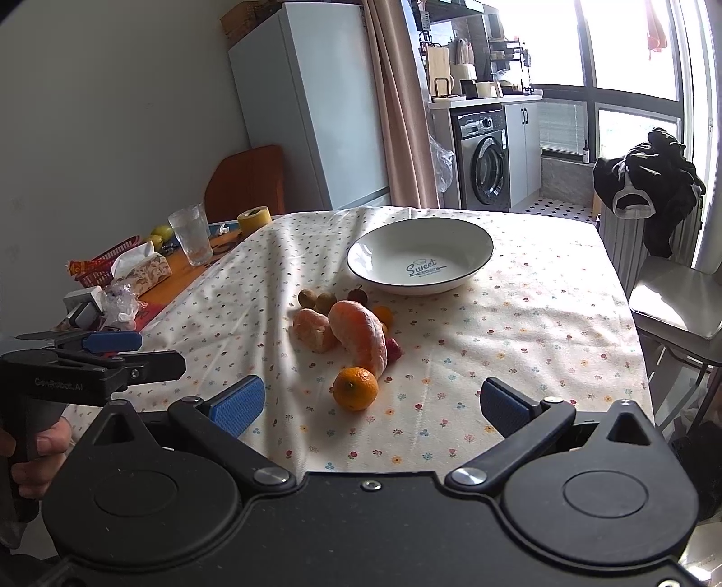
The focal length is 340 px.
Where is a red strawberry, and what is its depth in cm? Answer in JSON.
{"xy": [394, 349], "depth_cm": 33.8}
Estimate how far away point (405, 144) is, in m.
1.342
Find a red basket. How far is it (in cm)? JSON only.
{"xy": [106, 267], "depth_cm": 63.8}
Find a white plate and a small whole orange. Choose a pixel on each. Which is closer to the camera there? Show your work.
White plate: at (483, 239), depth ≈ 46.5 cm
Small whole orange: at (355, 389), depth ≈ 28.6 cm
Depths: 28.6 < 46.5
Closer to the camera: small whole orange
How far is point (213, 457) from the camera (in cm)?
6.3
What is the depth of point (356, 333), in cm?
33.2
